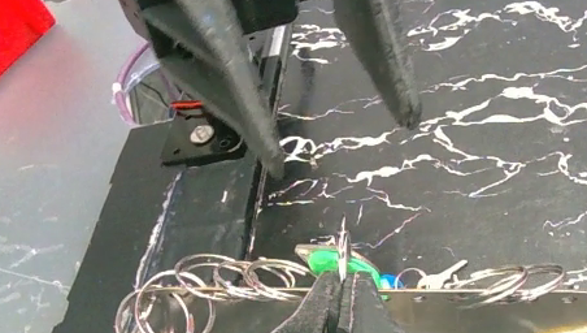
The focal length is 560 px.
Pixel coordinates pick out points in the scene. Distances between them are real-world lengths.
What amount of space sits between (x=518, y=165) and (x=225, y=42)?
0.233 meters

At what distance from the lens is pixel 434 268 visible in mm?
312

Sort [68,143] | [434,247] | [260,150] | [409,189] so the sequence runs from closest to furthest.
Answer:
[260,150]
[434,247]
[409,189]
[68,143]

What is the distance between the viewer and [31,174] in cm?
51.4

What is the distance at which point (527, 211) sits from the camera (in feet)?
1.037

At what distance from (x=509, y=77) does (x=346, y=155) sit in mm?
134

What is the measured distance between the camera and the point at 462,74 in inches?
16.52

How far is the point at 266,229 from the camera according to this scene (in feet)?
1.238

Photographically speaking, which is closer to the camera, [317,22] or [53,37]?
[317,22]

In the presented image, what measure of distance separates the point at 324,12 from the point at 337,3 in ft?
1.110

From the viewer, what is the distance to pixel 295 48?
1.697 ft

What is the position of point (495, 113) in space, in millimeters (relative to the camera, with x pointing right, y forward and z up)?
(140, 380, 37)

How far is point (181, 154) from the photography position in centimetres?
45.6

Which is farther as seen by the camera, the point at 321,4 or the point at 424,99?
the point at 321,4

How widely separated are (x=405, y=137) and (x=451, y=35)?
0.119 metres

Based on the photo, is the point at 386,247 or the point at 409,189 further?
the point at 409,189

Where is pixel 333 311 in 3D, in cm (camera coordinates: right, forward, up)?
(0.8, 10.9, -2.8)

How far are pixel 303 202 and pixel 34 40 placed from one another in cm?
46.3

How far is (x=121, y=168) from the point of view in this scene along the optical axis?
1.562 ft

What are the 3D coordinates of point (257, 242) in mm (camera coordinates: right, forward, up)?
(-22, 373, -50)

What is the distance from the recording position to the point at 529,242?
0.990 feet

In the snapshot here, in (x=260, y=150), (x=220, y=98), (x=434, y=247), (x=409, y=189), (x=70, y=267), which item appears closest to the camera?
(x=260, y=150)

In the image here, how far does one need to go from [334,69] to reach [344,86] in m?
0.027
